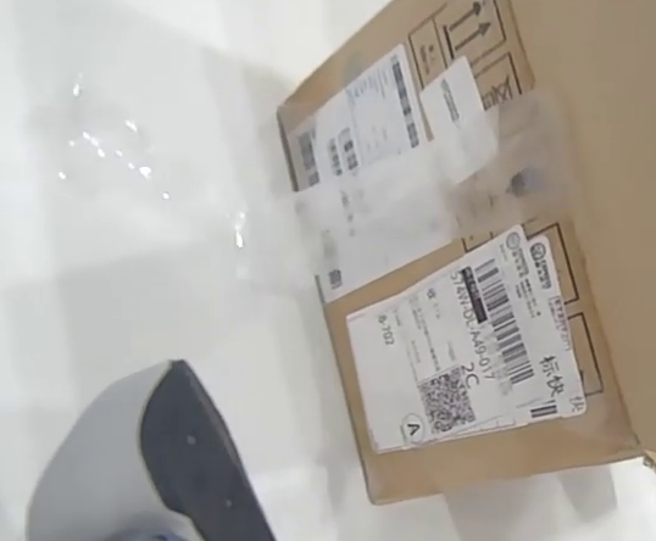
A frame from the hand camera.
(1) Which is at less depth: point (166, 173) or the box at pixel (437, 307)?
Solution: The box at pixel (437, 307).
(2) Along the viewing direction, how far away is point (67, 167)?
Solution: 290 millimeters.
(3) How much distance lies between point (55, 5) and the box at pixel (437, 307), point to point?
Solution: 218 millimeters.
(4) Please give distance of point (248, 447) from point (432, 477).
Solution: 88 millimeters.
